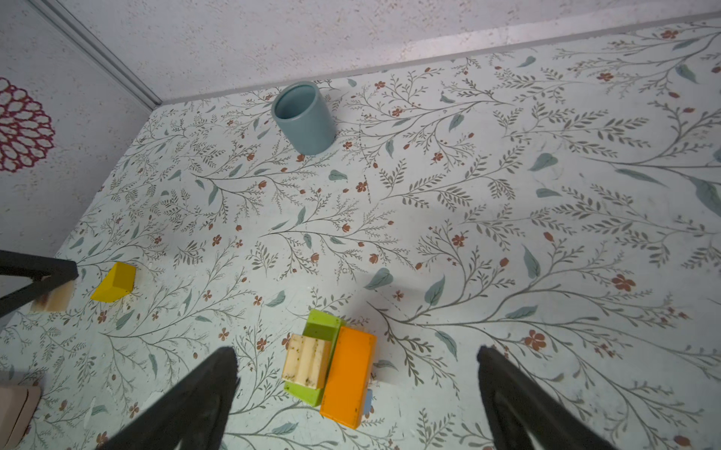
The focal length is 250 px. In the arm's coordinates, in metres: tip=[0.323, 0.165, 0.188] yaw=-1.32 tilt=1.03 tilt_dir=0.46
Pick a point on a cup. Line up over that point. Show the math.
Cup: pixel (309, 127)
Going straight down, the gripper lands at: (415, 371)
Error right in the picture ≈ -0.106 m
Error up in the picture ≈ 0.280 m
Picture right, in the arm's axes = (cos(yaw), sin(yaw)) = (cos(-1.32), sin(-1.32)) = (0.248, -0.969)
Picture up, in the arm's axes = (-sin(yaw), cos(yaw)) = (0.969, 0.248)
Move = error right * picture right + error up * picture up = -0.106 * (0.248, -0.969) + 0.280 * (0.969, 0.248) = (0.245, 0.172) m
Goal = tip + move = (0.323, 0.165) + (0.245, 0.172) = (0.568, 0.337) m
Length of the move = sqrt(0.245^2 + 0.172^2) = 0.299 m
Lined up to begin with (within 0.02 m)? 0.299 >= 0.02, so no
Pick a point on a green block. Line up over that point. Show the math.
Green block: pixel (324, 325)
Going straight down, the gripper lands at: (415, 371)
Error right in the picture ≈ -0.060 m
Error up in the picture ≈ 0.030 m
Picture right, in the arm's axes = (cos(yaw), sin(yaw)) = (cos(-1.32), sin(-1.32)) = (0.248, -0.969)
Picture up, in the arm's axes = (-sin(yaw), cos(yaw)) = (0.969, 0.248)
Move = error right * picture right + error up * picture up = -0.060 * (0.248, -0.969) + 0.030 * (0.969, 0.248) = (0.014, 0.066) m
Goal = tip + move = (0.323, 0.165) + (0.014, 0.066) = (0.337, 0.231) m
Length of the move = sqrt(0.014^2 + 0.066^2) = 0.067 m
Lined up to begin with (within 0.02 m)? 0.067 >= 0.02, so no
